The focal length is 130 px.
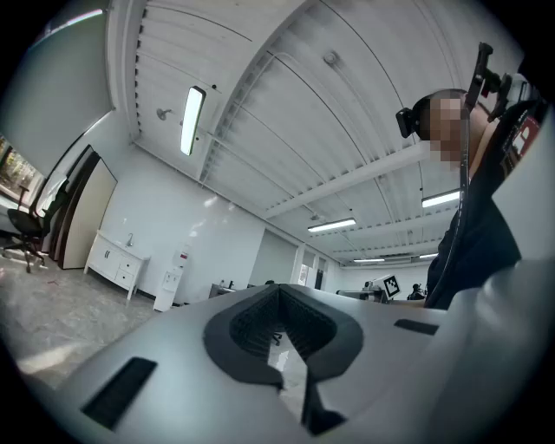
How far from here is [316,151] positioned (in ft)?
5.556

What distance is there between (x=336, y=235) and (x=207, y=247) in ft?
11.862

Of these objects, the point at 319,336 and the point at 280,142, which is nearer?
the point at 319,336

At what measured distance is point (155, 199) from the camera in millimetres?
2220

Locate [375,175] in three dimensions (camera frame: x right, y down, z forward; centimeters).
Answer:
(137.5, -66.3, 151.5)

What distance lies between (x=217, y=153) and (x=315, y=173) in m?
1.805

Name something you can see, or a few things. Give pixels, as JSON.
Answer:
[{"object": "cabinet", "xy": [115, 265]}]

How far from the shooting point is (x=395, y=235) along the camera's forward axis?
2.920m

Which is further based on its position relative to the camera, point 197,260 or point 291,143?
point 197,260

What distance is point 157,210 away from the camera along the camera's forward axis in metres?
2.221

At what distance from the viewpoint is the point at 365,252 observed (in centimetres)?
422.2

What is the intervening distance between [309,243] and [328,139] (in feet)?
12.078

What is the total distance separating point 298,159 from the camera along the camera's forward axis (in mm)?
1908

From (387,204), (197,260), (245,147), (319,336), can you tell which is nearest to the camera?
(319,336)

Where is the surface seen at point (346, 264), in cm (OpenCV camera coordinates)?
(296.4, 175.3, 509.5)

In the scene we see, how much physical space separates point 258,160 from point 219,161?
84.8 cm

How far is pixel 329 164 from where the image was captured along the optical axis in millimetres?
1825

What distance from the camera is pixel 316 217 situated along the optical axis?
3238 millimetres
